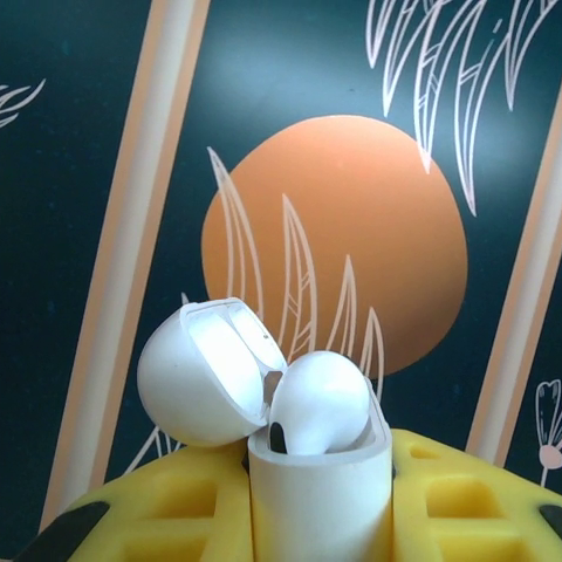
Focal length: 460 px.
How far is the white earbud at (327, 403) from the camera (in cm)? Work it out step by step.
Actual size ≈ 1.4 cm
Edge pixels: (272, 403), (369, 403)
Size in pixels = 369 - 272 = 97 px
Depth = focal length × actual size / size in pixels = 460 × 1.4 / 97 = 6.6 cm
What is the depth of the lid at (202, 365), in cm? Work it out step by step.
Actual size ≈ 2.1 cm
Edge pixels: (168, 318), (251, 433)
Size in pixels = √((251 - 168)² + (433 - 318)²) = 142 px
Depth = focal length × actual size / size in pixels = 460 × 2.1 / 142 = 6.8 cm
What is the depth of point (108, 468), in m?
0.380
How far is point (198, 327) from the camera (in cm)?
7.1
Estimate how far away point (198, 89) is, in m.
0.363
